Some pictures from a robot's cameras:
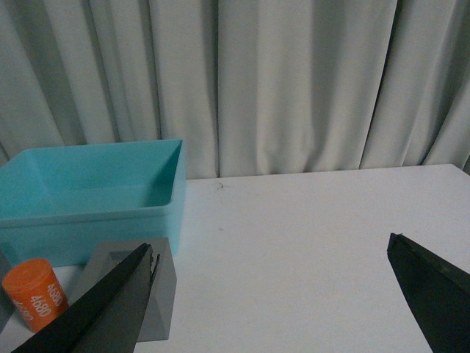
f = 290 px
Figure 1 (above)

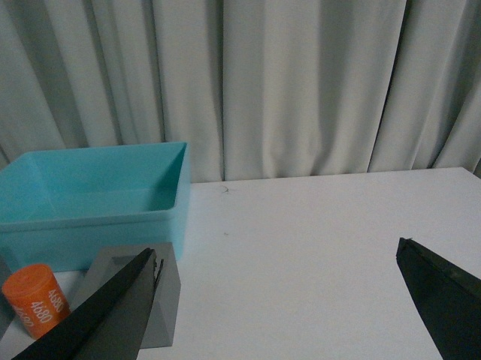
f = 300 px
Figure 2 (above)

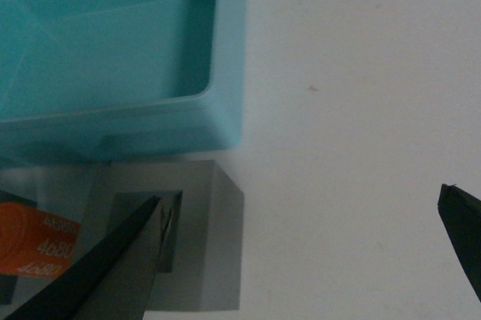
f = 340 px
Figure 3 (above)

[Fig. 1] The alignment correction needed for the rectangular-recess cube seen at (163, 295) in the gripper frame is 3.6 inches left and 8.3 inches down.
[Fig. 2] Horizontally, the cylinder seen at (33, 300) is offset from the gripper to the left.
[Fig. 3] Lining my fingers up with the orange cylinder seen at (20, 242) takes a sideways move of 6.6 inches left.
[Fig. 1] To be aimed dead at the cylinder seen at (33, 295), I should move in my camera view down.
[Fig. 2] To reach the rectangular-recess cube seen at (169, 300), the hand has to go left.
